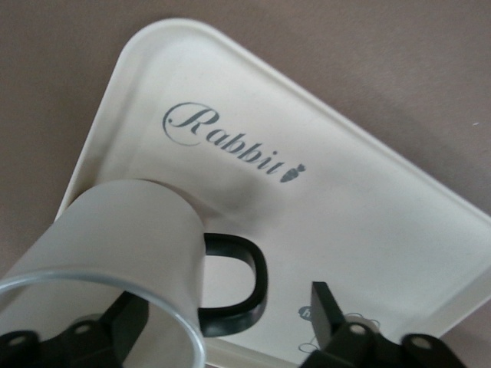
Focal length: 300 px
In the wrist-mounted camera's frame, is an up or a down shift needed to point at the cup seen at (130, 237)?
up

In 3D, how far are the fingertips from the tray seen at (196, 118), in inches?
4.0 inches

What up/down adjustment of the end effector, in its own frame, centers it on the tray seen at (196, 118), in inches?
up by 3.9 inches

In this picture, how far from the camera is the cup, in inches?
4.8 inches

